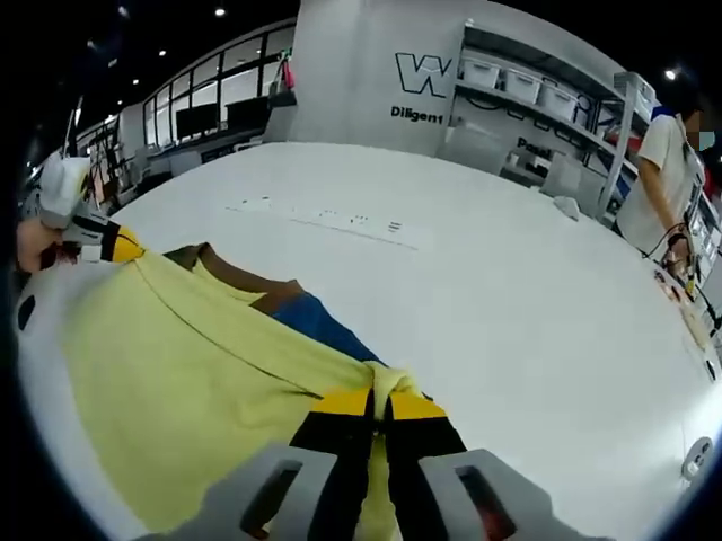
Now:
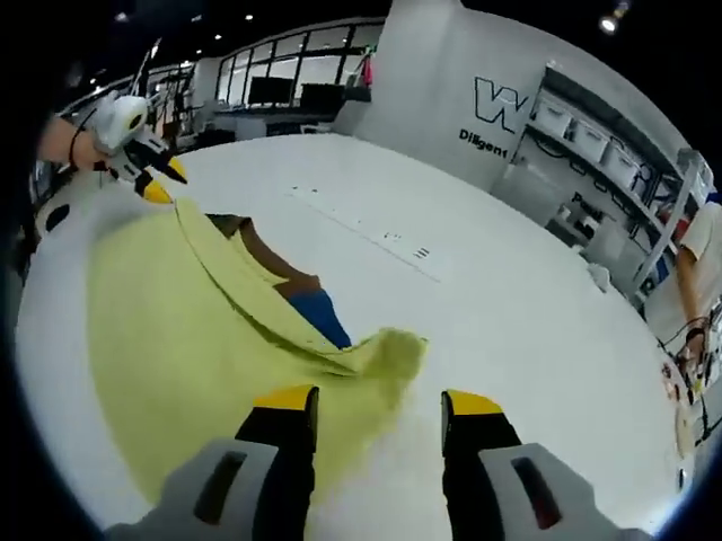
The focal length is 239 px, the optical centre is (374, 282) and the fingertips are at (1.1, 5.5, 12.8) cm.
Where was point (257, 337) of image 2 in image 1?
[247, 368]
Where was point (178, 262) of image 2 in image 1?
[147, 313]
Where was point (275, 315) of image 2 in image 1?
[261, 338]
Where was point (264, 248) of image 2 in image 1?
[230, 268]
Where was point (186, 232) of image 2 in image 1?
[148, 280]
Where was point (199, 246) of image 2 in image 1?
[163, 290]
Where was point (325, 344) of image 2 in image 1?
[328, 350]
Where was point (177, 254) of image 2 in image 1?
[144, 306]
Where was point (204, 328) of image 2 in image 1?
[192, 378]
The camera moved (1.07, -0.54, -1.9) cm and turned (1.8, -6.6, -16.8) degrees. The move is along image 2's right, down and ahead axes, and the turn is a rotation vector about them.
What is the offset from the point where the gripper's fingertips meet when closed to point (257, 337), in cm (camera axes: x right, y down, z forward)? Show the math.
Match in image 1: (247, 368)
Lens distortion: too large to triangulate
Depth by eye ≈ 14.7 cm
Right of the camera ≈ -8.0 cm
Down from the camera ≈ 3.8 cm
From the fingertips = (right, down, depth) − fingertips = (-8.0, 3.8, 14.7) − (1.1, 5.5, 12.8) = (-9.1, -1.7, 1.9) cm
Between the fingers? no
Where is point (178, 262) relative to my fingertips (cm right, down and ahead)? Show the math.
Match in image 1: (147, 313)
Lens distortion: too large to triangulate
Depth by eye ≈ 17.1 cm
Right of the camera ≈ -18.7 cm
Down from the camera ≈ -2.0 cm
From the fingertips = (right, down, depth) − fingertips = (-18.7, -2.0, 17.1) − (1.1, 5.5, 12.8) = (-19.8, -7.5, 4.3) cm
Between the fingers? no
